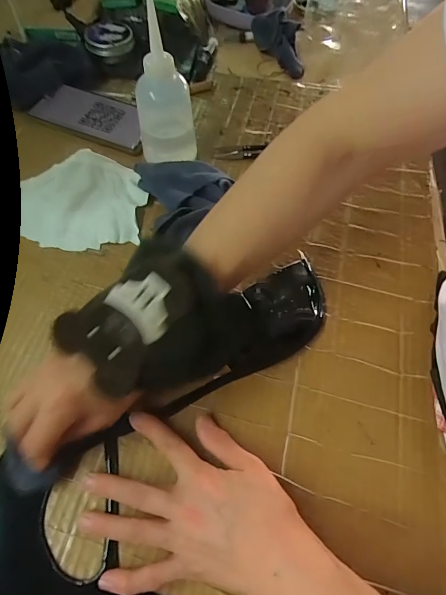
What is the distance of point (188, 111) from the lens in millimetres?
413

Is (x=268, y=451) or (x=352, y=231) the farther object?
(x=352, y=231)

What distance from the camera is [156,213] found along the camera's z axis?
1.363ft

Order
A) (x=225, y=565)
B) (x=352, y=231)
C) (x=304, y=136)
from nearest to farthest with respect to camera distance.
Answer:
(x=225, y=565), (x=304, y=136), (x=352, y=231)

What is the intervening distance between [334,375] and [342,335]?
42 mm

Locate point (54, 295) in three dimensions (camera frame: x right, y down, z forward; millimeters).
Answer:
(-169, -2, 370)

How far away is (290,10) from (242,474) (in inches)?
29.14

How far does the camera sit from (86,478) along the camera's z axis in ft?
0.94

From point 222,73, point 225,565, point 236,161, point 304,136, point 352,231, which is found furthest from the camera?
point 222,73

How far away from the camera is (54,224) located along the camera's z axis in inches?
15.93

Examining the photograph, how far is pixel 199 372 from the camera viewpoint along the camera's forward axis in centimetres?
27.4

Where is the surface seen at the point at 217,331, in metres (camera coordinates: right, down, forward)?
(-0.004, 0.025, 0.276)

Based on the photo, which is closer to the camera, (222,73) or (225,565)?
(225,565)

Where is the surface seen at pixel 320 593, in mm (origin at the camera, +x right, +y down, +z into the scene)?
(57, 172, 214)

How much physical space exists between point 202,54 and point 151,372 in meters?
0.51

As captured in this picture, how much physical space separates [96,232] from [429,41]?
0.33 metres

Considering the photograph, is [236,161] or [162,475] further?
[236,161]

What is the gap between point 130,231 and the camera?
0.40 meters

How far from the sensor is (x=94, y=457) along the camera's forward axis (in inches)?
11.90

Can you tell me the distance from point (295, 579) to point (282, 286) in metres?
0.23

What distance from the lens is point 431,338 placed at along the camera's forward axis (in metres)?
0.35

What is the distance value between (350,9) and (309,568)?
0.80 meters

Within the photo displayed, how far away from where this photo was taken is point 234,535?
0.786 feet
